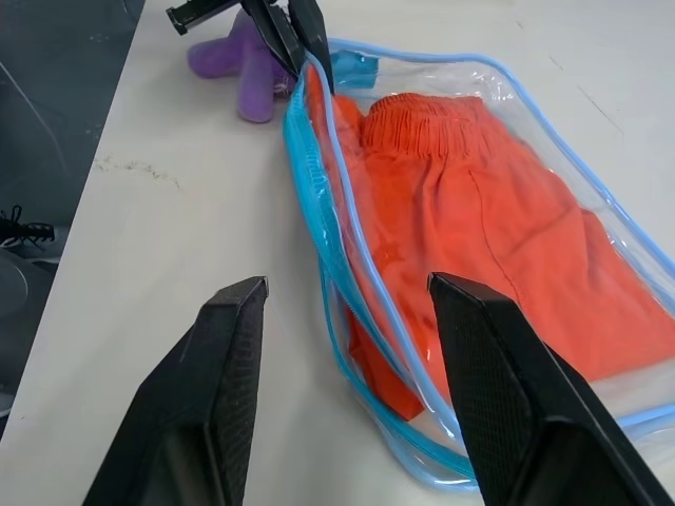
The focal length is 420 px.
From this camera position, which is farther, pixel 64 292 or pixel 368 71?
pixel 368 71

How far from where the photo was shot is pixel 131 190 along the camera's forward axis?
243 millimetres

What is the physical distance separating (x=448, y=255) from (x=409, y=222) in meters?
0.025

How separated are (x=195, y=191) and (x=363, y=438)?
166 mm

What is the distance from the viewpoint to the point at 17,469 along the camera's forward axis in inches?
5.83

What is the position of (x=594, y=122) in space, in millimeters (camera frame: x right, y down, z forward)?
(230, -110, 363)

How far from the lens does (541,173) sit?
0.257m

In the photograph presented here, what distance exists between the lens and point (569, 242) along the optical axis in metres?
0.226

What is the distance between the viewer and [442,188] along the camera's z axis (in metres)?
0.222

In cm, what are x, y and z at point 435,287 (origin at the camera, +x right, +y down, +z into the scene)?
(2.6, 1.0, 10.3)

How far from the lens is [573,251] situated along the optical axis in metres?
0.224

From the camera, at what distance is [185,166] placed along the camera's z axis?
0.261m

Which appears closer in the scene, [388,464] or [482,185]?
[388,464]

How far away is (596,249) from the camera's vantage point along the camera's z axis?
9.16 inches

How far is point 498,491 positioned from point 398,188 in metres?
0.168

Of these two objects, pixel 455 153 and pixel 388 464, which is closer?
pixel 388 464

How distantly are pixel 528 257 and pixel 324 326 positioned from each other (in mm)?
112
